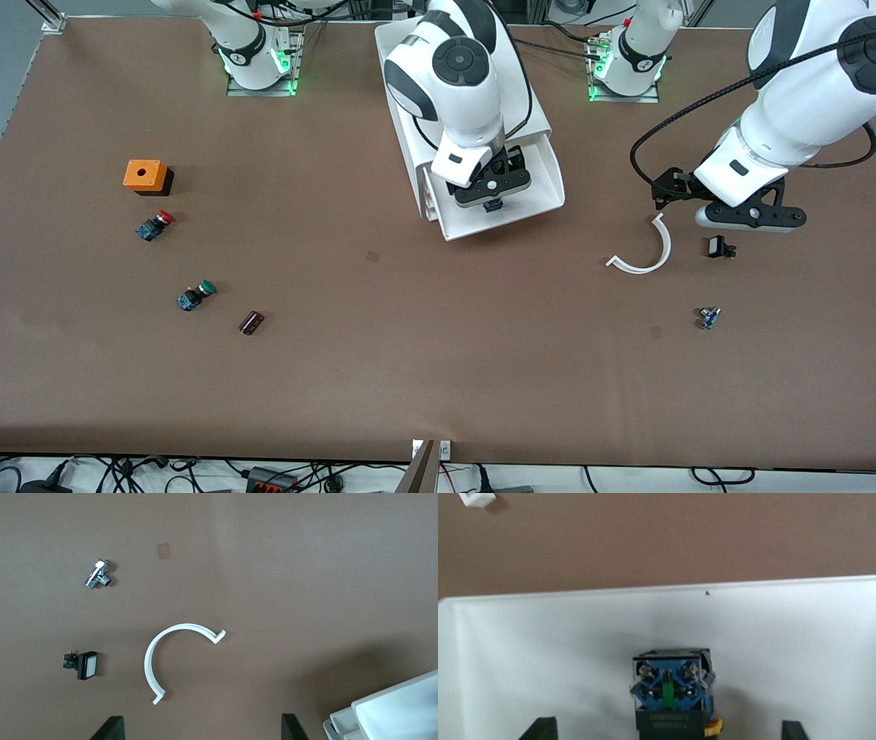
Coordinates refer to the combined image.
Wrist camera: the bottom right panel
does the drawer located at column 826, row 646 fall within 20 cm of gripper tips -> Yes
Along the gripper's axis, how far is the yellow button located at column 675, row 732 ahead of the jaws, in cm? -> About 2.7 cm
